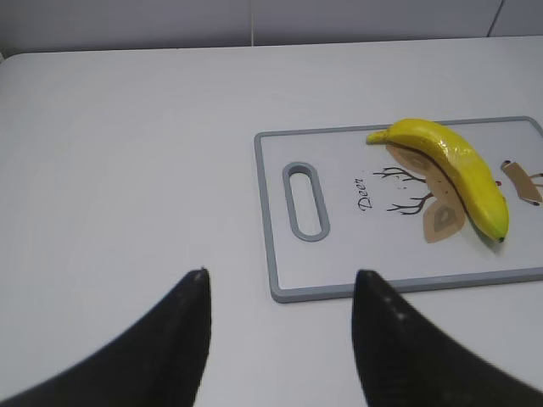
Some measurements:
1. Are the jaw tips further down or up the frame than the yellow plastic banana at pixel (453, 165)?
down
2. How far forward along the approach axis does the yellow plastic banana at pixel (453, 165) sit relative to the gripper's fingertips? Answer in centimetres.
33.1 centimetres
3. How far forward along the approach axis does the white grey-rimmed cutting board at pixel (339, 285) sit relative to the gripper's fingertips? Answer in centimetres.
22.6 centimetres
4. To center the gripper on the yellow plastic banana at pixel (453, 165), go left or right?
right
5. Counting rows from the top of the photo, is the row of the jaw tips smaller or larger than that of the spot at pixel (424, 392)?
smaller
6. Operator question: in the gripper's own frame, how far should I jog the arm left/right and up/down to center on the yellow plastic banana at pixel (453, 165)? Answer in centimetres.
right by 18.9 centimetres; down by 5.9 centimetres
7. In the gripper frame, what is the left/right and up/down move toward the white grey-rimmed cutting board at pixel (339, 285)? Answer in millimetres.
right by 57 millimetres; down by 142 millimetres
